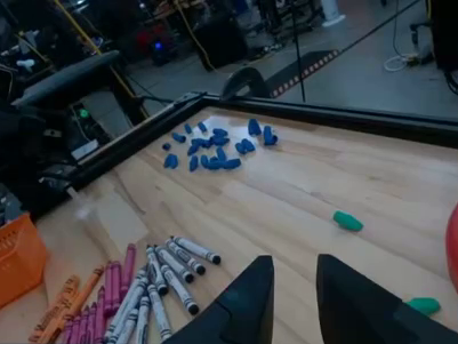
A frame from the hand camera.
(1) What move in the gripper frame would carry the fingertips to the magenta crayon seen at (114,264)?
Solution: Shift 6.7 inches to the left, 5.8 inches down and 10.5 inches forward.
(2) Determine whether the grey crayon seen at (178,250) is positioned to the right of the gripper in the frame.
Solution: No.
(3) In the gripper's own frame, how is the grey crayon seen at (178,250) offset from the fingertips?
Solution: Using the gripper's own axes, the move from the fingertips to the grey crayon seen at (178,250) is 3.6 inches to the left, 4.6 inches down and 9.5 inches forward.
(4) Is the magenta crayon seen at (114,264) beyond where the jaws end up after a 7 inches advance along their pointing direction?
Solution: Yes.
